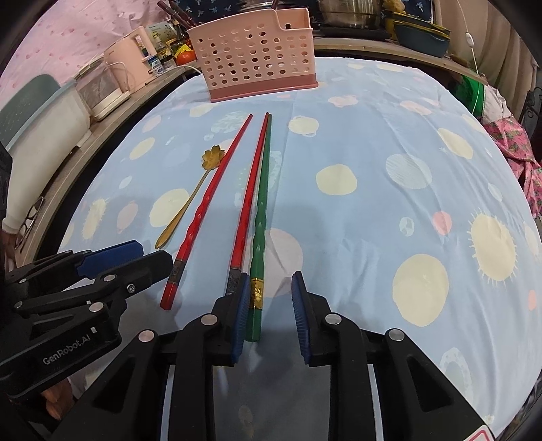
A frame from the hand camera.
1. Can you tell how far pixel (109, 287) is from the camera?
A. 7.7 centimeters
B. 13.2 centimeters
A. 7.7 centimeters
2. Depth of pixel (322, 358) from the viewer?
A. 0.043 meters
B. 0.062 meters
B. 0.062 meters
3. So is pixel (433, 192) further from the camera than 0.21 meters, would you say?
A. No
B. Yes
A. No
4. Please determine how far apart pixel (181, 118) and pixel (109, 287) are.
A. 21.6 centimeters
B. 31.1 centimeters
B. 31.1 centimeters
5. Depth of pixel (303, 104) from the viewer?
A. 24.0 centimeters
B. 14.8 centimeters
A. 24.0 centimeters
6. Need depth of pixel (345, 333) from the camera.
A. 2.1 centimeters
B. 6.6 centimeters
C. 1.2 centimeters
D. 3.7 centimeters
B. 6.6 centimeters
